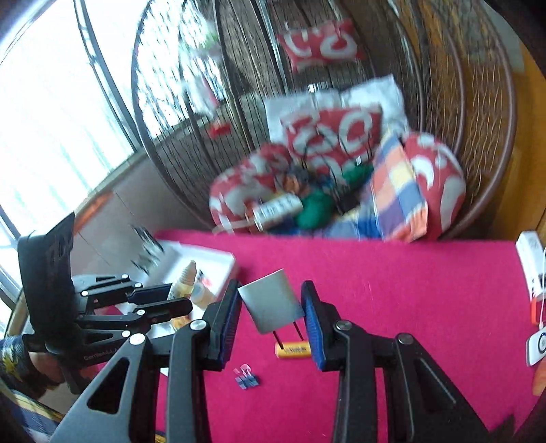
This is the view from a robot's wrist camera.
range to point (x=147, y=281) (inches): 20
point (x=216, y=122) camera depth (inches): 25
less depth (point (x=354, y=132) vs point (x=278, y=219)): point (x=278, y=219)
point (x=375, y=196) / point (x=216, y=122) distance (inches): 21
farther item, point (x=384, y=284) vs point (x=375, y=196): point (x=375, y=196)
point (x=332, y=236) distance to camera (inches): 19
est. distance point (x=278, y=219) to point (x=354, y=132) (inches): 17
